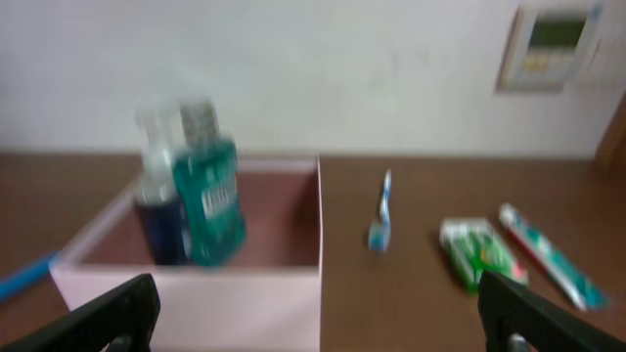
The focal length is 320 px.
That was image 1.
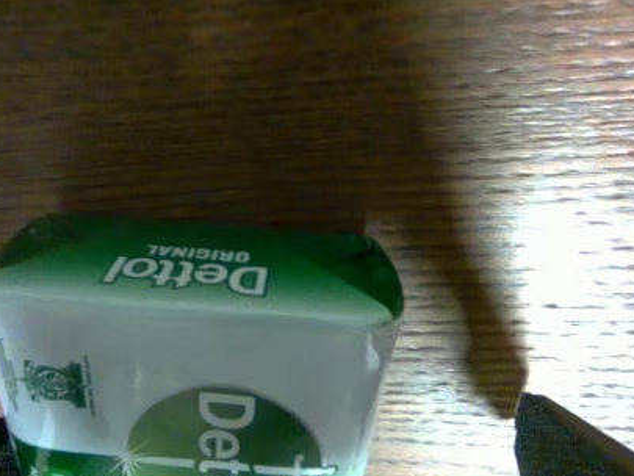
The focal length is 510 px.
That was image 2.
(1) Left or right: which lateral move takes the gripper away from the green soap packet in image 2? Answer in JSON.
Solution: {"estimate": "right"}
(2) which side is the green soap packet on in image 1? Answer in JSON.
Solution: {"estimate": "right"}
